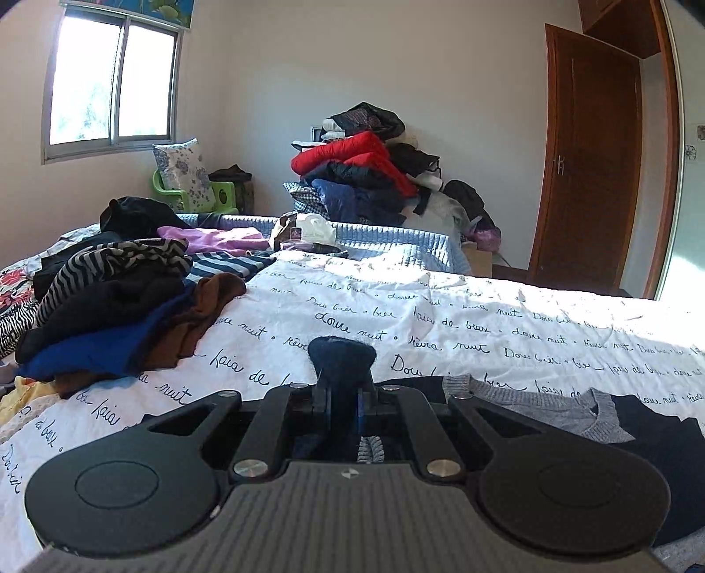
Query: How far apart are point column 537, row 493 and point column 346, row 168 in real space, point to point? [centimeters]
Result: roughly 172.3 centimeters
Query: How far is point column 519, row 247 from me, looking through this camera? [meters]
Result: roughly 2.231 meters
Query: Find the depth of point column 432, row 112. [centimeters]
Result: roughly 202.9 centimeters
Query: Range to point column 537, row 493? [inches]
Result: roughly 1.8 inches
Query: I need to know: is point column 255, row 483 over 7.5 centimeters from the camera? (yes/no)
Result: no
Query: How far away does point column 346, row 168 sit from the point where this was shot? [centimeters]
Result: roughly 162.1 centimeters
